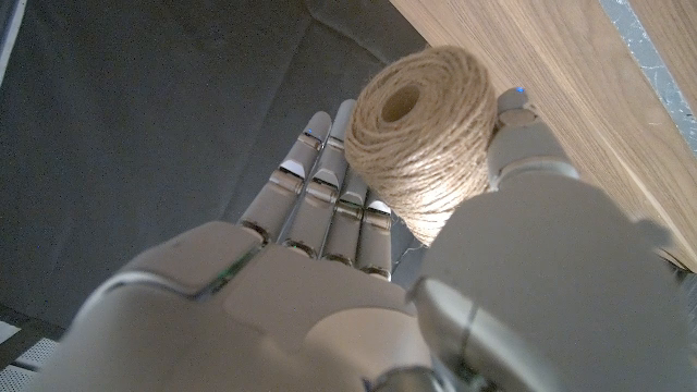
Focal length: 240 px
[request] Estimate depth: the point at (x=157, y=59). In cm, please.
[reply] 41.3cm
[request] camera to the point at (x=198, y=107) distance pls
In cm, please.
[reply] 43.5cm
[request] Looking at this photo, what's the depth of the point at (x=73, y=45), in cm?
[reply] 39.5cm
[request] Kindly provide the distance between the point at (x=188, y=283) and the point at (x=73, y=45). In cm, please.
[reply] 59.6cm
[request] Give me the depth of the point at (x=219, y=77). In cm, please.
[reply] 43.0cm
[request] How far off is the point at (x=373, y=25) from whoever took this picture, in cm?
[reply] 44.7cm
